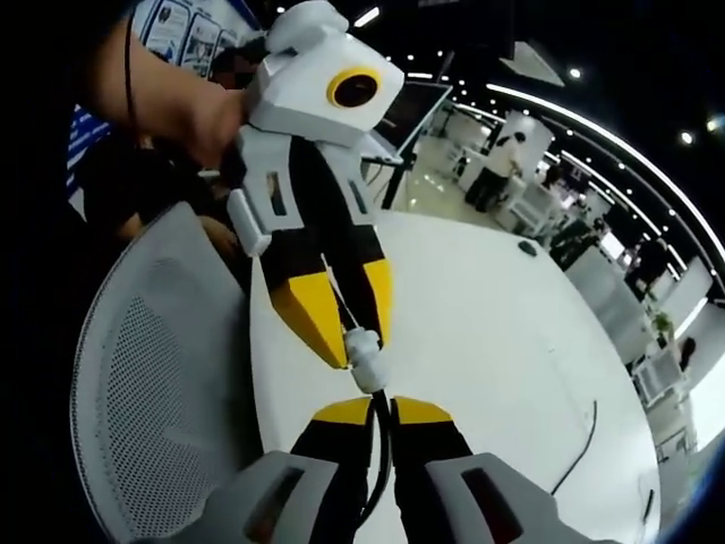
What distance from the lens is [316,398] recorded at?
258 millimetres

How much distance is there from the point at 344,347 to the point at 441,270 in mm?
458

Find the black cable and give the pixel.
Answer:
[383,444]

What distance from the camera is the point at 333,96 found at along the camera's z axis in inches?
3.57

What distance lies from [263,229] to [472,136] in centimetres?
596.9

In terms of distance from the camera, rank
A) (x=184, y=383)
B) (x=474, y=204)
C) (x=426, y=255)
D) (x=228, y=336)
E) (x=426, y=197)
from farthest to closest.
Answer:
(x=474, y=204)
(x=426, y=197)
(x=426, y=255)
(x=228, y=336)
(x=184, y=383)

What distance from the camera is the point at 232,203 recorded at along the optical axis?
91 millimetres

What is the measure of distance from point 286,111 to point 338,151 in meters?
0.049

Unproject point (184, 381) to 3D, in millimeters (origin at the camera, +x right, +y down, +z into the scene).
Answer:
(-187, 99, 167)

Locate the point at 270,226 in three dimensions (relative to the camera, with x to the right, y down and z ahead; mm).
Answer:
(-44, -24, 94)

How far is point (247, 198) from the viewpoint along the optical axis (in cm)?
9.1

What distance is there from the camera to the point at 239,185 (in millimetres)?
91

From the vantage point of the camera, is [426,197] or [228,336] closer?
[228,336]

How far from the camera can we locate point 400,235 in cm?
58.2

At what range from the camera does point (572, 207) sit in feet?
8.669

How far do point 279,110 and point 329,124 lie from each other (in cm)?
3.1

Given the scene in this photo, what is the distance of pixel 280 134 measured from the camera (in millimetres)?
104

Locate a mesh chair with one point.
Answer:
(147,374)

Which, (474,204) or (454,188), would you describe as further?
(454,188)
